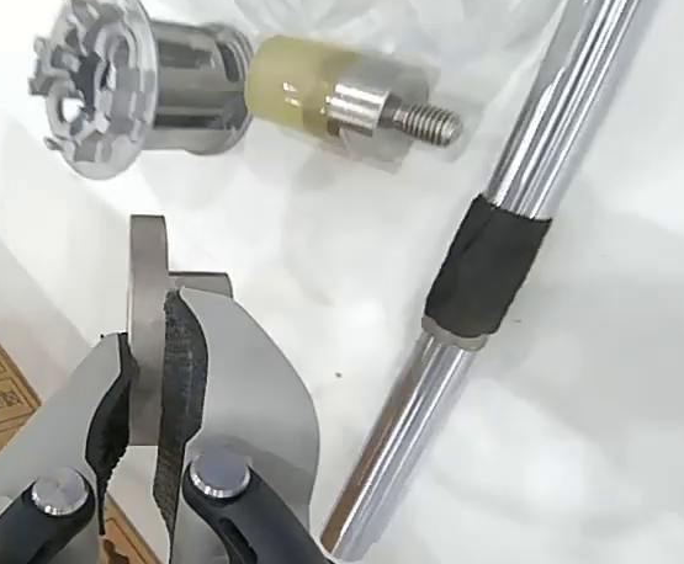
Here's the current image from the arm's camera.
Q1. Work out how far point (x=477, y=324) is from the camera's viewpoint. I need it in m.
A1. 0.162m, roughly.

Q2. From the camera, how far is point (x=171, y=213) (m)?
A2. I'd estimate 0.233m.

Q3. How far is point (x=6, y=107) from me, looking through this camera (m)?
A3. It's 0.286m away.

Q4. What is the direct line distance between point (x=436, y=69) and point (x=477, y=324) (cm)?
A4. Roughly 6.7cm in a straight line.

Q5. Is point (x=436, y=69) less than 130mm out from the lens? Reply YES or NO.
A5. NO

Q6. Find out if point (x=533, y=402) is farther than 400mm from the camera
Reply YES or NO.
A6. NO

